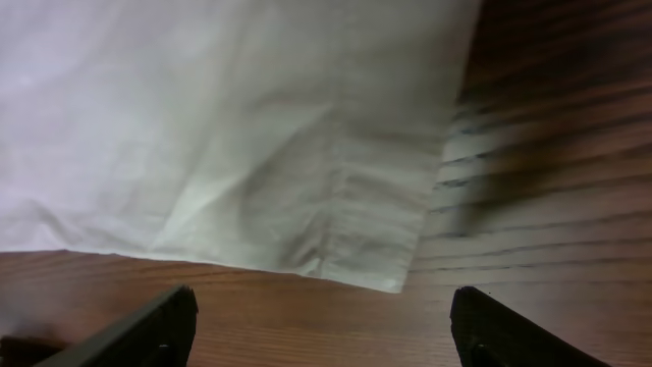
Quick check: fingertips to the pale cloth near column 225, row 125, along the approach axis, how far? Answer in a sentence. -> It's 2.8 centimeters.
How much should the hand move in the plane perpendicular to the gripper's axis to point right at the pale cloth? Reply in plain English. -> 3.0 centimeters to the left and 4.4 centimeters up to line up with the pale cloth.
